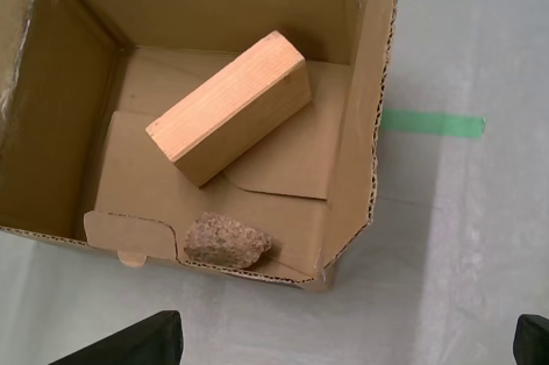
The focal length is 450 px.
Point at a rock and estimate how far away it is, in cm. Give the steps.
Location: (218, 241)
Opposite edges: (189, 232), (259, 255)
Apparent size = sqrt((259 - 189)^2 + (255 - 232)^2) = 74 px
Physical size ≈ 5.9 cm
Depth = focal length * physical size / apparent size = 450 * 5.9 / 74 = 35.9 cm
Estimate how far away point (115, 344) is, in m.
0.09
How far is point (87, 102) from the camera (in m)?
0.39
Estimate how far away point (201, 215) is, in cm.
36.1
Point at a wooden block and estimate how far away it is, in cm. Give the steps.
Location: (257, 91)
Opposite edges: (170, 159), (302, 57)
Apparent size = sqrt((302 - 170)^2 + (159 - 57)^2) = 167 px
Physical size ≈ 12.4 cm
Depth = focal length * physical size / apparent size = 450 * 12.4 / 167 = 33.4 cm
